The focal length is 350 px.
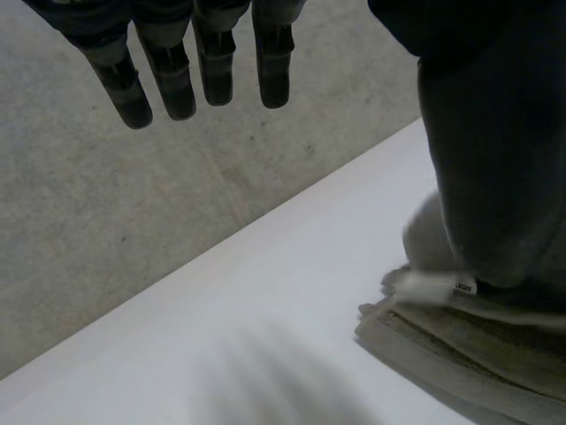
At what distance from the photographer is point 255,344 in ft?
1.177

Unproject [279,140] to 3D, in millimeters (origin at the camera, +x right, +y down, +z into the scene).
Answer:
(-10, -160, 739)

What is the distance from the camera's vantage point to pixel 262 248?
57.7 centimetres

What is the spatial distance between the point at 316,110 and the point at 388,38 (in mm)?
283

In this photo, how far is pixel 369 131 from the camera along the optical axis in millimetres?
845

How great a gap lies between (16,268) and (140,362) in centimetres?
30.6

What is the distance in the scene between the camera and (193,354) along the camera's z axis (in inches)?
15.17

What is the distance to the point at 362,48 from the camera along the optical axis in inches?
32.06

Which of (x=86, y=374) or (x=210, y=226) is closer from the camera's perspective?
(x=86, y=374)

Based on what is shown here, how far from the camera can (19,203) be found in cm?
54.4

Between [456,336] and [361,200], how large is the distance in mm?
381

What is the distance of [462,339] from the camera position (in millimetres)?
220

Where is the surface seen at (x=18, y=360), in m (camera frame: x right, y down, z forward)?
(-0.434, 0.238, 0.563)

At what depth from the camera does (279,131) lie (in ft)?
2.421

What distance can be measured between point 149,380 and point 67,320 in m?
0.313

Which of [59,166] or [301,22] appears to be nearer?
[59,166]

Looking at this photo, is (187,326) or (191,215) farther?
(191,215)
